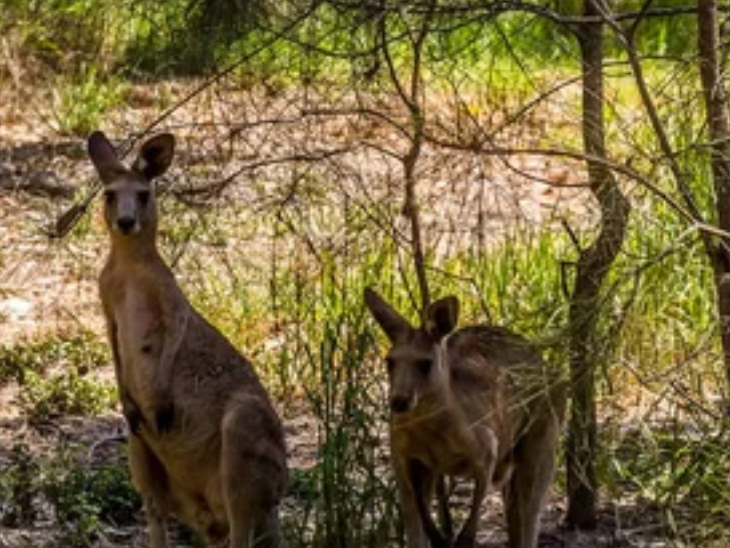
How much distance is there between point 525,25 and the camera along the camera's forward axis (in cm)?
1737

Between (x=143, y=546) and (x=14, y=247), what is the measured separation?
666 centimetres

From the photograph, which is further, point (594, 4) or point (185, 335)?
point (185, 335)

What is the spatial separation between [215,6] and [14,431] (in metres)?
5.78

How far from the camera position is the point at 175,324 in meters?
17.0

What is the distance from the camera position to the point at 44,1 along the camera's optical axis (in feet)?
56.5

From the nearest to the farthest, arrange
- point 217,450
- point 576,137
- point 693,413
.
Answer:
point 693,413 < point 217,450 < point 576,137

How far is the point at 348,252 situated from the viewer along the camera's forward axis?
1694 cm

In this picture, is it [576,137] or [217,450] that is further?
[576,137]

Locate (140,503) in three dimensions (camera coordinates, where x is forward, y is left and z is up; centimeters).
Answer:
(1901, 84, -86)

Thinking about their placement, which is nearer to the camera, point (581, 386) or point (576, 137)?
point (581, 386)

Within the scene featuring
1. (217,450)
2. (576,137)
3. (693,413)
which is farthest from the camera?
(576,137)

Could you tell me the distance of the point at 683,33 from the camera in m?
30.9

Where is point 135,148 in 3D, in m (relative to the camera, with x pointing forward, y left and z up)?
(17.83, 0.81, 0.44)

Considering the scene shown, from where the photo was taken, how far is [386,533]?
16.6 metres

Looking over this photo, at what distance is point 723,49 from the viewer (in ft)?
47.1

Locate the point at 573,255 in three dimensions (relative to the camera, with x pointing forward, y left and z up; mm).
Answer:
(19823, -815, 73)

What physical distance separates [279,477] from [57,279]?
35.1 feet

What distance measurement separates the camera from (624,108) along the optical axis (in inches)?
978

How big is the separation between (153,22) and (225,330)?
621 centimetres

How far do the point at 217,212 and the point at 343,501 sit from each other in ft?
3.97

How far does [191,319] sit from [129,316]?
21 cm

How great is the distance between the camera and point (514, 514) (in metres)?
16.9
